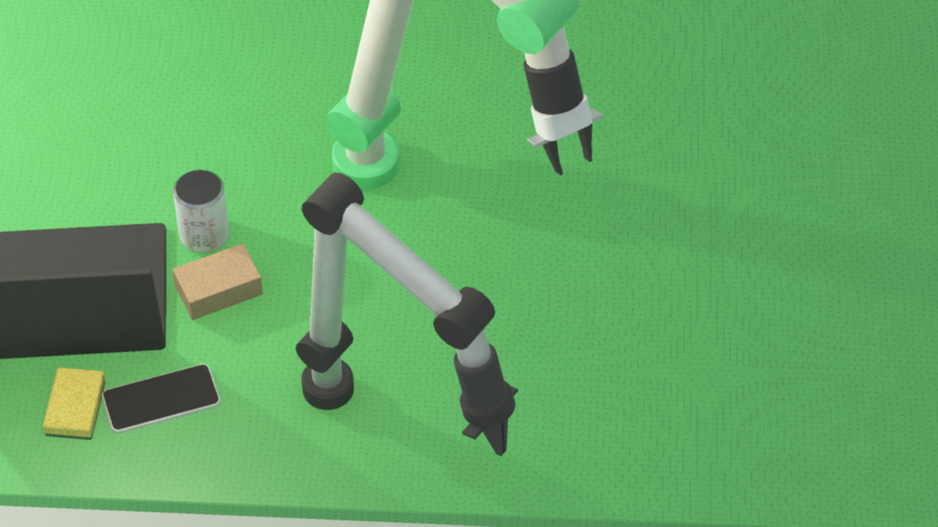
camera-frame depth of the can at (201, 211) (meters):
3.90
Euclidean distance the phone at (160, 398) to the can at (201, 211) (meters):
0.28
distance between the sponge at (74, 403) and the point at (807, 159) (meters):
1.16
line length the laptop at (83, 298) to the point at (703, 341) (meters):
0.88
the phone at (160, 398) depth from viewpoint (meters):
3.81
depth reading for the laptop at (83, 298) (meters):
3.73
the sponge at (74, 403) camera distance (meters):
3.78
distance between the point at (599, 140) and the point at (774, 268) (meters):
0.35
